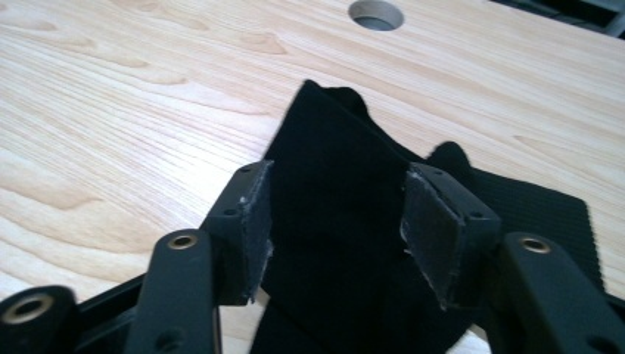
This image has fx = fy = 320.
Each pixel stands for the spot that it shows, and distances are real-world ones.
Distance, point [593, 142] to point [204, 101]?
0.264 m
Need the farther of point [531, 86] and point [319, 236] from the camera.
Point [531, 86]
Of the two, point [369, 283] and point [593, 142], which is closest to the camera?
Point [369, 283]
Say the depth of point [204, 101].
0.211 m
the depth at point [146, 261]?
0.152 m
